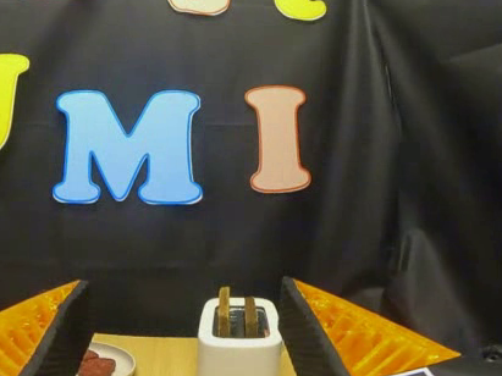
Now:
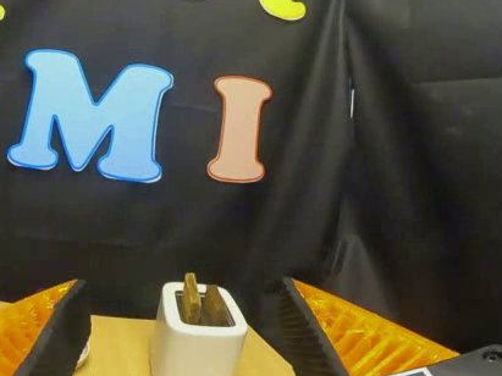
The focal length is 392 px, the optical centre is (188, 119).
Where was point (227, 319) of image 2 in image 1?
[262, 330]
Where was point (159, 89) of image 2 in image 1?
[188, 112]
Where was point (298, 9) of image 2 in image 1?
[318, 7]
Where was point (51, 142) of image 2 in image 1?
[92, 176]
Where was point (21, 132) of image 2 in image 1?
[62, 171]
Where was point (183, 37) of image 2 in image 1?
[205, 56]
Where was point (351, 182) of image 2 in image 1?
[405, 175]
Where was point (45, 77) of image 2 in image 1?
[77, 116]
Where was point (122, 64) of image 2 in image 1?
[149, 93]
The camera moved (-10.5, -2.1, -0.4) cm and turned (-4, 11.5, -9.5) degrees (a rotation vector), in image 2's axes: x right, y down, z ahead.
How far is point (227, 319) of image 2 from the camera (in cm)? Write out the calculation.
Match in image 1: (262, 330)
Lens distortion: too large to triangulate
Depth by eye ≈ 51.6 cm
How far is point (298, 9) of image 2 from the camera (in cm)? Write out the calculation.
Match in image 1: (318, 7)
Lens distortion: too large to triangulate
Depth by eye ≈ 113.2 cm
